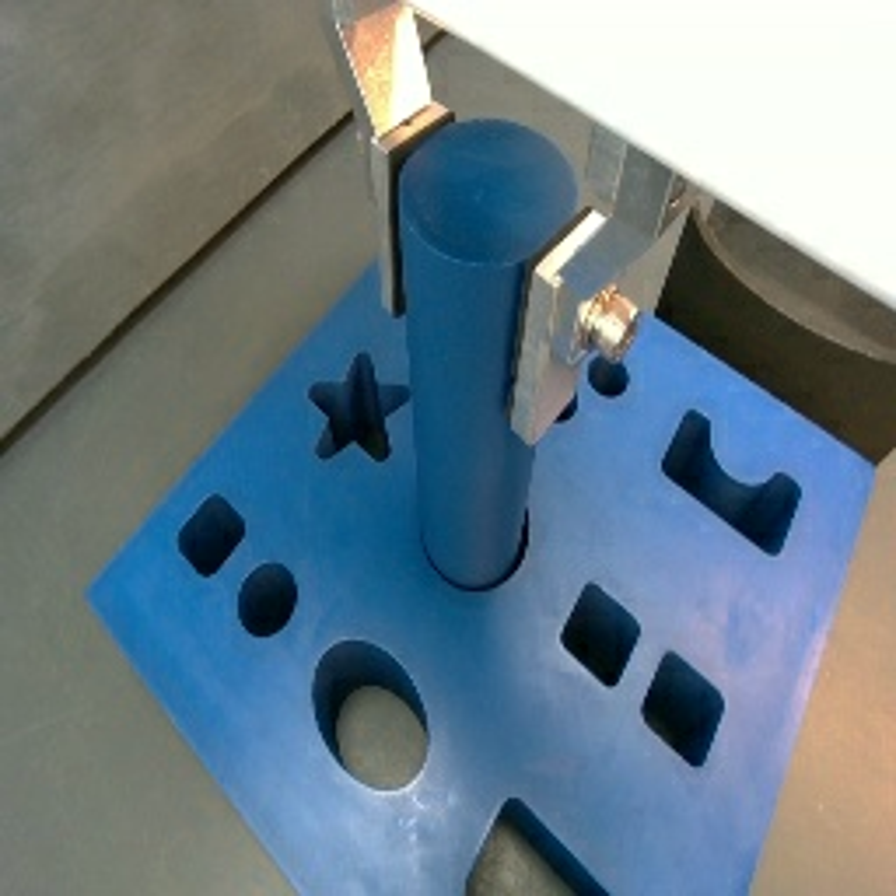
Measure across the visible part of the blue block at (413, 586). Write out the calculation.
Physical size ≈ 24.7 cm
Edges: (160, 510), (803, 704)
Size in the image = sqrt((803 - 160)^2 + (704 - 510)^2) = 672 px
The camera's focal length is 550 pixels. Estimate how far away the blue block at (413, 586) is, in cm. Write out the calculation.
Depth = focal length * physical size / size in the image = 550 * 24.7 / 672 = 20.2 cm
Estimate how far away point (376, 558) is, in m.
0.213
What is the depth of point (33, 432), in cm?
30.8
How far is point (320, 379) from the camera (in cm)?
24.9
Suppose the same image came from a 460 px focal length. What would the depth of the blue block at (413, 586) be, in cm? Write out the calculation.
Depth = focal length * physical size / size in the image = 460 * 24.7 / 672 = 16.9 cm
